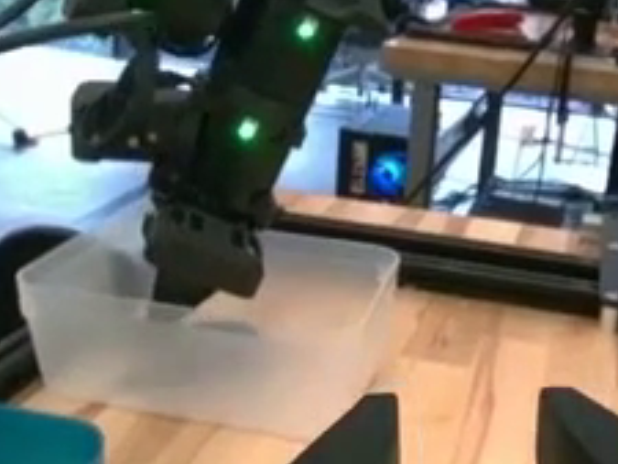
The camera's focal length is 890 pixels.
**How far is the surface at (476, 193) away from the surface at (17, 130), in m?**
2.199 m

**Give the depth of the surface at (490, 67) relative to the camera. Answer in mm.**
1781 mm

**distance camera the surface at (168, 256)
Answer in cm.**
41.6 cm

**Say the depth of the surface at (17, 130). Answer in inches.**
156.0 in

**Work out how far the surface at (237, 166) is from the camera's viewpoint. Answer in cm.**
46.2 cm

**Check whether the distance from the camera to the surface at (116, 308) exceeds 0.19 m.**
yes

